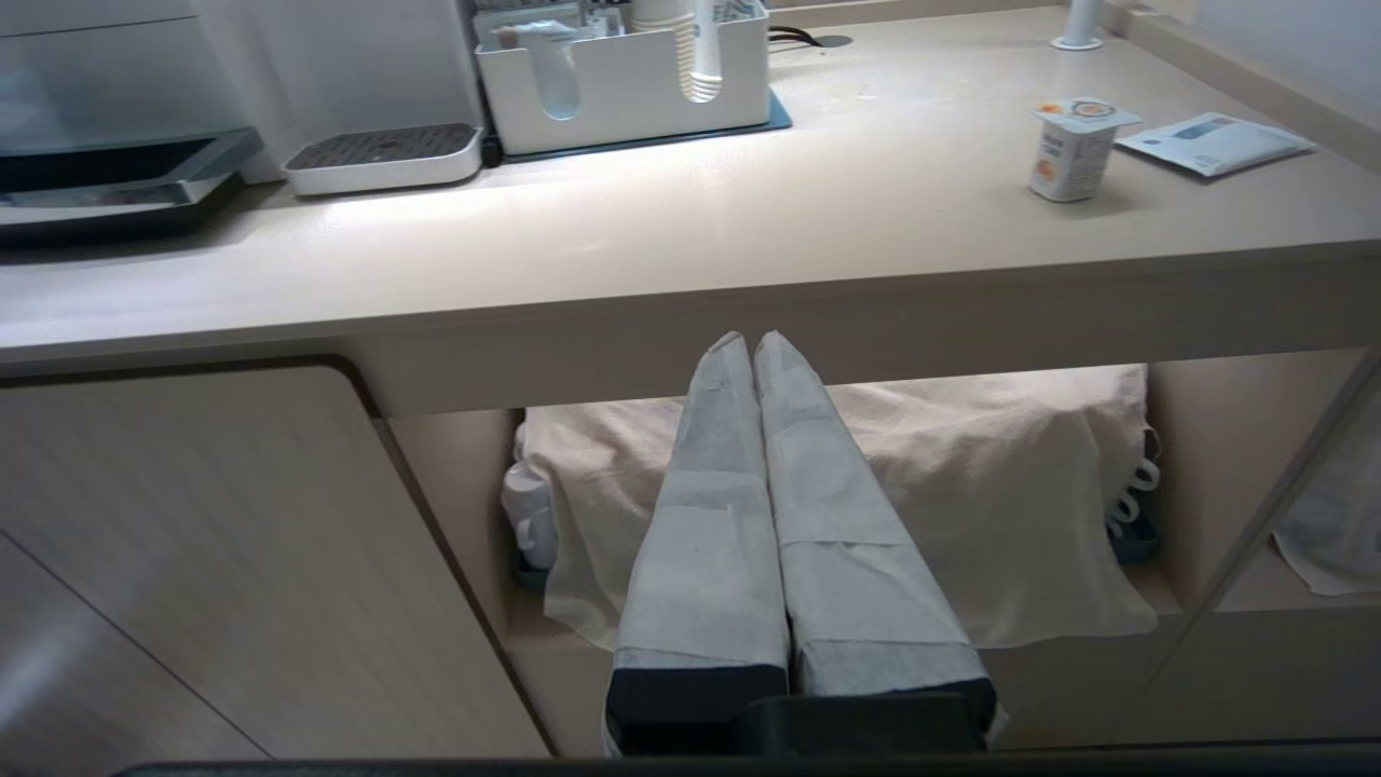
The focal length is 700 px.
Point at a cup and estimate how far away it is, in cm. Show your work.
Location: (1072, 149)
Opposite edges: (1041, 128), (1106, 167)
Span in pixels = sqrt((1106 - 1041)^2 + (167 - 128)^2) = 76 px
True span: about 5.8 cm
Distance from the camera = focal length * true span / span in pixels = 700 * 5.8 / 76 = 53.4 cm
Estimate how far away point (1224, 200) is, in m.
0.54
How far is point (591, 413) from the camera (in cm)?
85.5
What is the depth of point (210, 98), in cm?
67.1
